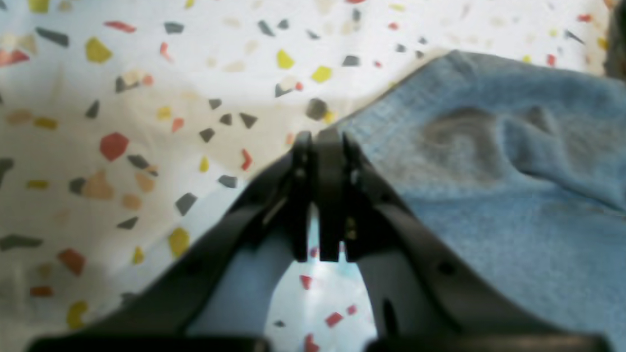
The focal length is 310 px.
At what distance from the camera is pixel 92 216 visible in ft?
0.52

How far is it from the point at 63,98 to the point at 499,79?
252mm

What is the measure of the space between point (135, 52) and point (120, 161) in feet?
0.20

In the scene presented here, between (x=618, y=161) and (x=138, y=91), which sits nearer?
(x=138, y=91)

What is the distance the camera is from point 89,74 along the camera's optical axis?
162mm

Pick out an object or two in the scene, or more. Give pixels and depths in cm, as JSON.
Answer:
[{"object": "table", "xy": [126, 49], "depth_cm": 16.7}, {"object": "t-shirt", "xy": [518, 199], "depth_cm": 19.1}]

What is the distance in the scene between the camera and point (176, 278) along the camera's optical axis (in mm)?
62

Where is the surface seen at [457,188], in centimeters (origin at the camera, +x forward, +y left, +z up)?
(17.9, -8.6, -0.7)

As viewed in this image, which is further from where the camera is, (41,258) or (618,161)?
(618,161)

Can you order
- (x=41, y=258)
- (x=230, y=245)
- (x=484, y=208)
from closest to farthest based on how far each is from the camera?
(x=230, y=245) < (x=41, y=258) < (x=484, y=208)

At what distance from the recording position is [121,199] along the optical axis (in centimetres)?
16.3

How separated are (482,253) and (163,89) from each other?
21.5cm

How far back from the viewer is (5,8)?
0.15 metres

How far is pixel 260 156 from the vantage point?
7.08 inches

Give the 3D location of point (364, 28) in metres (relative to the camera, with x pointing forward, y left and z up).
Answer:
(0.198, -0.034, 0.098)

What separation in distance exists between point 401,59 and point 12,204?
23.2cm

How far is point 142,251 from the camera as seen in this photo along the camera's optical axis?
0.538 ft

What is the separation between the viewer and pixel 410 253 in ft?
0.22
